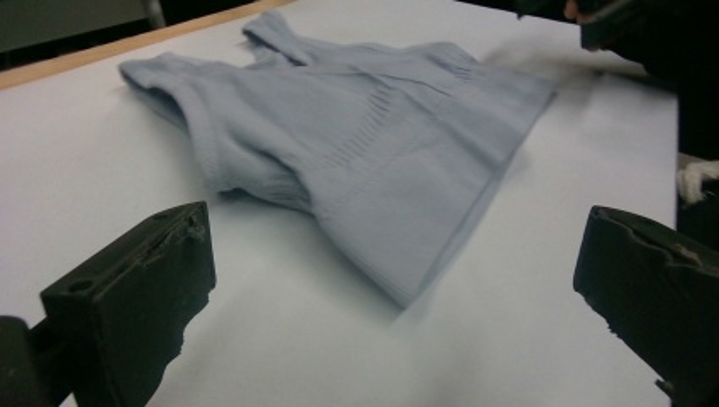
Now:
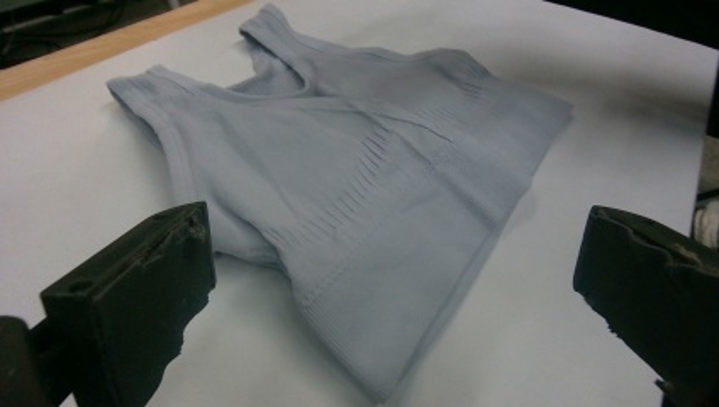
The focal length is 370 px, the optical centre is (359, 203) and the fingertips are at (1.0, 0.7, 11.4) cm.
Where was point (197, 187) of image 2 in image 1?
[215, 127]
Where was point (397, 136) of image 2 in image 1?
[400, 92]
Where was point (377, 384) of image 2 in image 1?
[401, 286]
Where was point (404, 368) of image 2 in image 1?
[425, 276]
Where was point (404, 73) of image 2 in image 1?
[397, 60]
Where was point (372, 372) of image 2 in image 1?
[395, 275]
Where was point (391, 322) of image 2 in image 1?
[408, 238]
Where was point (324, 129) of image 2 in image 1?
[331, 87]
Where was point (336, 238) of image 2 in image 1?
[350, 167]
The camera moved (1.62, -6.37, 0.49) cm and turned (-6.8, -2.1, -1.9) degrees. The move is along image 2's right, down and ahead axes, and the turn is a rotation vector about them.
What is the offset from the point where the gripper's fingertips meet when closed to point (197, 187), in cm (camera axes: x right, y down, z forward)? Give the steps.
Same point in image 1: (215, 127)
Lens distortion: small
With the camera's turn undone = (215, 127) rotated by (6.8, 2.1, 1.9) degrees = (229, 77)
Disparity in y = 77 − 187 = -110 px
Pixels from centre = 77 − 203 = -126 px
Depth = (focal length × move down − pixels from centre × move ahead) / disparity = (370 × (-6.37) − (-126) × 0.49) / (-110) = (-2356.9 − (-61.74)) / (-110) = -2295.16 / (-110) = 20.9 cm
Right of the camera = (x − centre x) × depth / focal length = (197 − 359) × 20.9 / 370 = -9.2 cm
Down from the camera = (y − centre y) × depth / focal length = (187 − 203) × 20.9 / 370 = -0.9 cm
From the fingertips = (right, down, depth) − fingertips = (-9.2, -0.9, 20.9) − (1.0, 0.7, 11.4) = (-10.2, -1.6, 9.5) cm
Between the fingers? no
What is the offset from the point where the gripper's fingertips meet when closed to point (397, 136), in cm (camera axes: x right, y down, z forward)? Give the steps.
Same point in image 1: (400, 92)
Lens distortion: small
With the camera's turn undone = (400, 92) rotated by (6.8, 2.1, 1.9) degrees = (421, 43)
Disparity in y = 43 − 136 = -93 px
Pixels from centre = 43 − 203 = -160 px
Depth = (focal length × move down − pixels from centre × move ahead) / disparity = (370 × (-6.37) − (-160) × 0.49) / (-93) = (-2356.9 − (-78.4)) / (-93) = -2278.5 / (-93) = 24.5 cm
Right of the camera = (x − centre x) × depth / focal length = (397 − 359) × 24.5 / 370 = 2.5 cm
Down from the camera = (y − centre y) × depth / focal length = (136 − 203) × 24.5 / 370 = -4.4 cm
From the fingertips = (right, down, depth) − fingertips = (2.5, -4.4, 24.5) − (1.0, 0.7, 11.4) = (1.5, -5.1, 13.1) cm
Between the fingers? no
